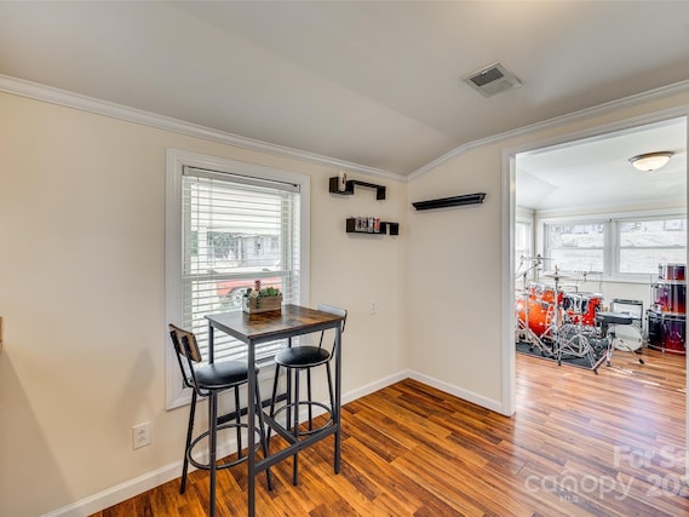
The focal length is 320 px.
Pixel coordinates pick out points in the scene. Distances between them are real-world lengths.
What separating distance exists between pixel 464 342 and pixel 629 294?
4.20 meters

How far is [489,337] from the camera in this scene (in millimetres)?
2726

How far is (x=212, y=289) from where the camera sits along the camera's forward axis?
2.15 meters

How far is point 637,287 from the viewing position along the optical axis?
16.5ft

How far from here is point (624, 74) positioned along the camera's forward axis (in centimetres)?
175

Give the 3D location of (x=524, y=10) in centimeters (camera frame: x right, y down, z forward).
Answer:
(80, -109, 138)

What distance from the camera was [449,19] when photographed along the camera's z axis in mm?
1460

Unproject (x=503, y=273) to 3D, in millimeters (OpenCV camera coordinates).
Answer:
(1325, 121, 2614)

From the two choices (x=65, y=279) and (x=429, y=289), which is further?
(x=429, y=289)

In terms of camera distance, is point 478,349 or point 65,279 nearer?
point 65,279

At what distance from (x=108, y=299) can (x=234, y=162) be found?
1110mm

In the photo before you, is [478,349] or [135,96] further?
[478,349]

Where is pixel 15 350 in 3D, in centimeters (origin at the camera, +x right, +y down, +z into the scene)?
(-155, 43, 153)

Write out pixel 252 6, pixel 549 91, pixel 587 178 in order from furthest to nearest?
1. pixel 587 178
2. pixel 549 91
3. pixel 252 6

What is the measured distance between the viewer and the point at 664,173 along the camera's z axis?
13.0ft

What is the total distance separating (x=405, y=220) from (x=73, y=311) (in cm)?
276

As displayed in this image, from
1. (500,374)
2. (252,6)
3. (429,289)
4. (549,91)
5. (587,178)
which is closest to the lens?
(252,6)

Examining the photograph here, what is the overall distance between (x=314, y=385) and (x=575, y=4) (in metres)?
2.80

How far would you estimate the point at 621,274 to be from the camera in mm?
5229

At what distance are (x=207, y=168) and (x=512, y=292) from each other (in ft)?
8.21

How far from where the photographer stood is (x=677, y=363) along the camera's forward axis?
3.76 meters

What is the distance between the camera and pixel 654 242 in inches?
194

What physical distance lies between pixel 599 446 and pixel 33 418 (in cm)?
342
